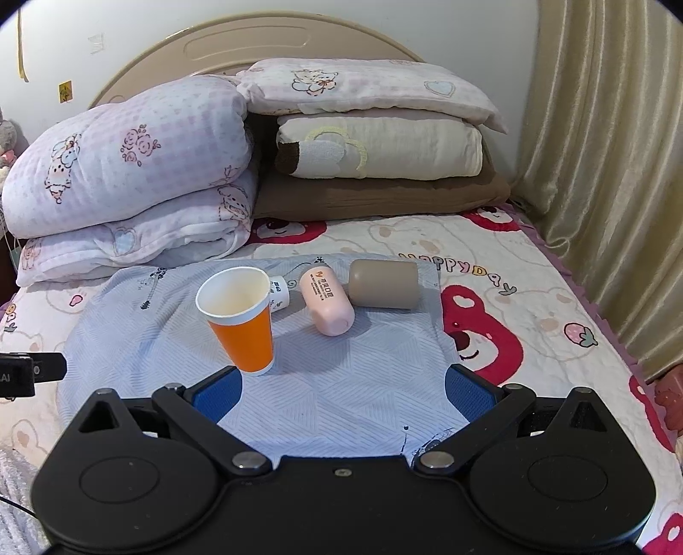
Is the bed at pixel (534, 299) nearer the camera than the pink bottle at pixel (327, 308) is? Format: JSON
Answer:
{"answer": false}
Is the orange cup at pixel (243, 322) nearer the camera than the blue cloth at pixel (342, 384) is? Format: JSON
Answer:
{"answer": true}
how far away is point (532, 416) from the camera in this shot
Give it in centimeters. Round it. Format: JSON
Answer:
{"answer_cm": 8}
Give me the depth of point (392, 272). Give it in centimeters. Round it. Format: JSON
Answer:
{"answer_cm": 47}
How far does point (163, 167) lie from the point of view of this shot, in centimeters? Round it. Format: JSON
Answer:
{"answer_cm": 47}
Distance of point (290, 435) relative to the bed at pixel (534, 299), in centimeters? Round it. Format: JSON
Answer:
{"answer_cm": 52}
